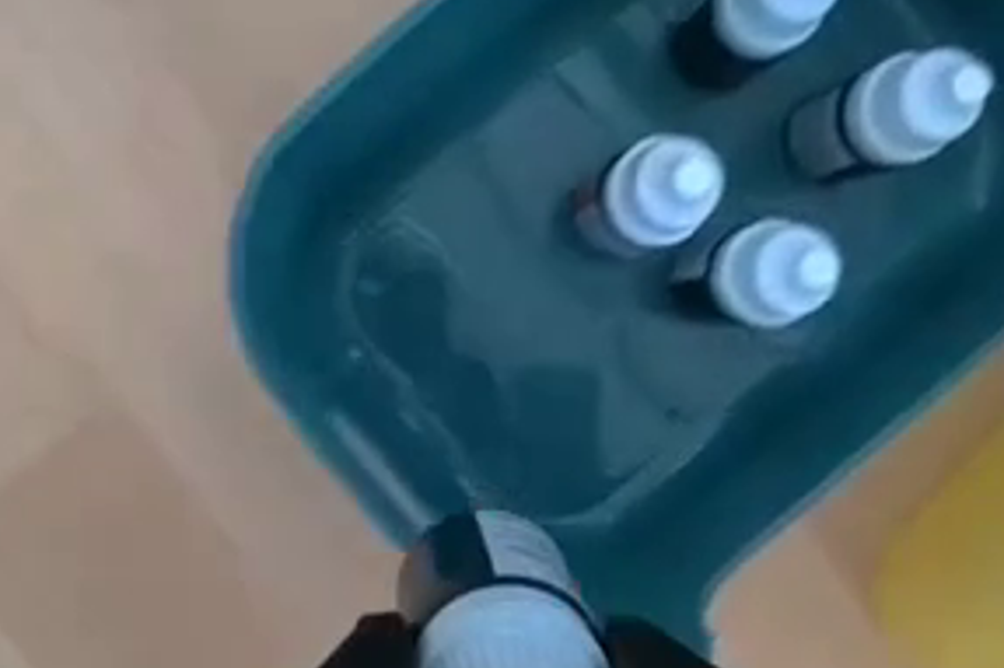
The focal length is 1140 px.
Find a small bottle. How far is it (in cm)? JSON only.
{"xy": [876, 127], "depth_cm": 19.0}
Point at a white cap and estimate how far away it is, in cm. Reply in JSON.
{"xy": [774, 267], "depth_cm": 18.4}
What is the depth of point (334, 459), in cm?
16.8
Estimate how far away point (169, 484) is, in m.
0.226
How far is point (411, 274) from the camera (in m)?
0.221
